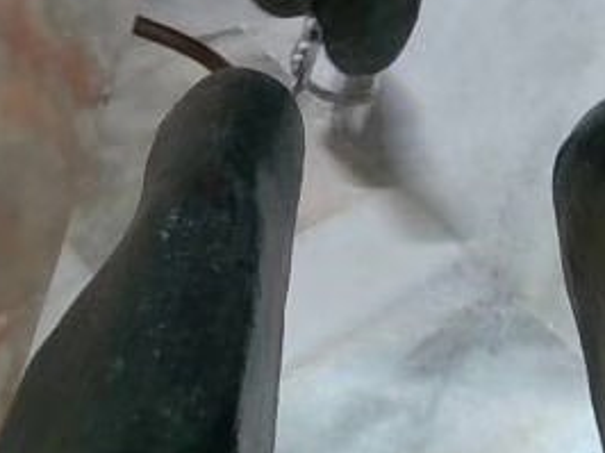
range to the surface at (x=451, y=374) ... 836mm
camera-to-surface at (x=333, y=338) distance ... 873mm
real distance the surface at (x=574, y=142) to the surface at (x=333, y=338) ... 782mm
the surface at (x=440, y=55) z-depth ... 979mm
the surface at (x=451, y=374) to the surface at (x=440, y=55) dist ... 346mm
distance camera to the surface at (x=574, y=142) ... 99mm
